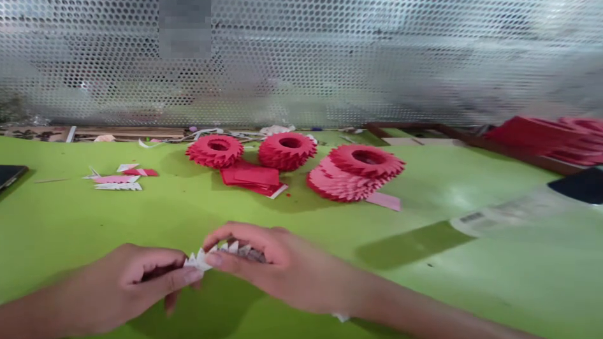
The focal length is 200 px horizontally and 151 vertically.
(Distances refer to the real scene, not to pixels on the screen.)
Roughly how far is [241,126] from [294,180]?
289mm

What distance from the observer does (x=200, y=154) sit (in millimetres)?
330

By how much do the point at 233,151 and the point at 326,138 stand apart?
1.098ft

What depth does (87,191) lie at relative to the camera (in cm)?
21.5

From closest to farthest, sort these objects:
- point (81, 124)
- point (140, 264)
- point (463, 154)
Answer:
point (140, 264) < point (81, 124) < point (463, 154)

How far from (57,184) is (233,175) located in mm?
304

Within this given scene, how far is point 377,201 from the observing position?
1.405ft

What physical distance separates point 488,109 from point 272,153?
1051mm

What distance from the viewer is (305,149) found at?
0.403m

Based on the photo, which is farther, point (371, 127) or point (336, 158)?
point (371, 127)

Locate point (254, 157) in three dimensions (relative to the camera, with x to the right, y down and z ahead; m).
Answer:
(-0.092, -0.036, 0.438)

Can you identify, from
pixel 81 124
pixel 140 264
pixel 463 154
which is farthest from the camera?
pixel 463 154

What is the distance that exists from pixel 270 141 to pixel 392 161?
0.179m

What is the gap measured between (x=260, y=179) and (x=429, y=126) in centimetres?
63.0

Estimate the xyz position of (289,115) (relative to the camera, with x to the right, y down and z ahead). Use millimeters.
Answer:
(-46, -282, 878)

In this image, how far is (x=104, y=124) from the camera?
374 millimetres

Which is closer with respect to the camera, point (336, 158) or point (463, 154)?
point (336, 158)

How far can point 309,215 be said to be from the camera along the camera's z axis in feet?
1.138

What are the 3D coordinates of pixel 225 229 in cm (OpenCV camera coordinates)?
(-6.6, 7.6, 18.4)

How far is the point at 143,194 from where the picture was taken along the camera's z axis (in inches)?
9.93

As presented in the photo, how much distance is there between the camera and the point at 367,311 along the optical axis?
0.567ft

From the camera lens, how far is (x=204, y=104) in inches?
27.62
